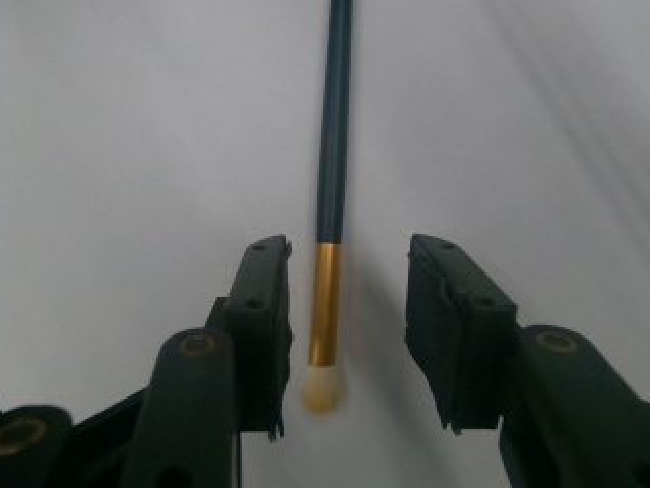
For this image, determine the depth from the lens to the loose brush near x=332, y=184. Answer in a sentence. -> The estimated depth of the loose brush near x=332, y=184 from the camera is 5.0in.
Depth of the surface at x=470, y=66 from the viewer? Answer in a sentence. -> The range from the camera to the surface at x=470, y=66 is 5.1in.
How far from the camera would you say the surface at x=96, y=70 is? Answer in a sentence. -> Looking through the camera, the surface at x=96, y=70 is about 5.6in away.
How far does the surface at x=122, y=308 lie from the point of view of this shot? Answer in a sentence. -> Seen from the camera, the surface at x=122, y=308 lies at a depth of 5.4in.
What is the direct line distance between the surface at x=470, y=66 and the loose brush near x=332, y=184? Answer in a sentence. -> Going straight from the surface at x=470, y=66 to the loose brush near x=332, y=184 covers 2.1in.
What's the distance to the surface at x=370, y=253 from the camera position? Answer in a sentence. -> The camera sees the surface at x=370, y=253 at a depth of 5.2in.
